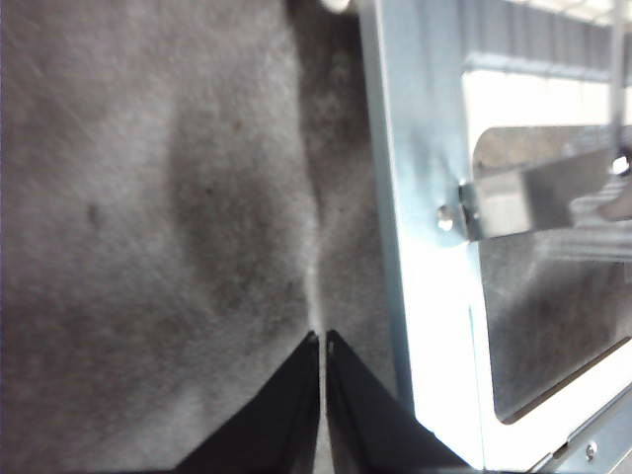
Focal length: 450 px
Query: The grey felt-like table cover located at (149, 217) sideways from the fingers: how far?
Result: left: 4.2 cm
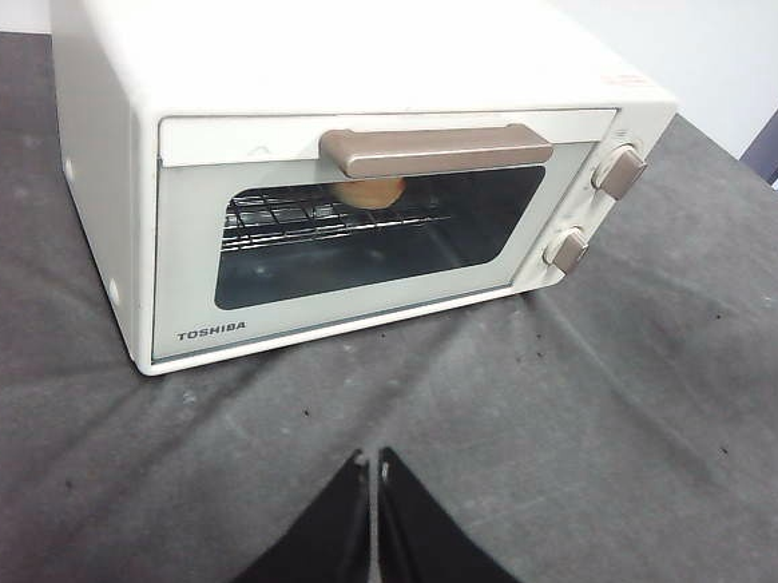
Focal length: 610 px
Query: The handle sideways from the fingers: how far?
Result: right: 2.9 cm
